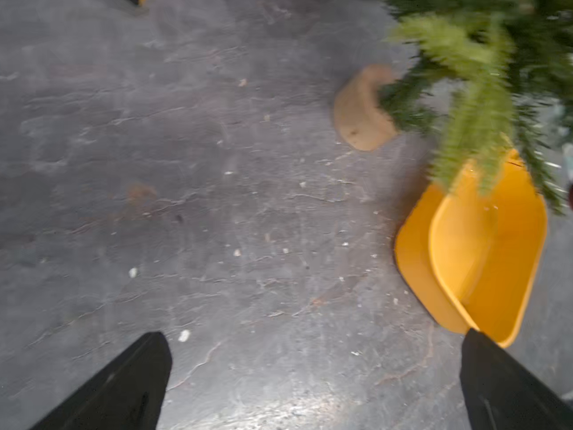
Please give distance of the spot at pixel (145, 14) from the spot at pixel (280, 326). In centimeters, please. ~28.5cm.
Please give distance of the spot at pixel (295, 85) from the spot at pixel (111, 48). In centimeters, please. ~16.9cm.
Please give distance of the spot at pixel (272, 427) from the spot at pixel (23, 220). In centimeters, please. ~23.4cm.
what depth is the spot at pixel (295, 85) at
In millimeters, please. ~326mm.
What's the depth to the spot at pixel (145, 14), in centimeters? ~27.1cm.
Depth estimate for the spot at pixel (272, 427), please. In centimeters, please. ~25.4cm.
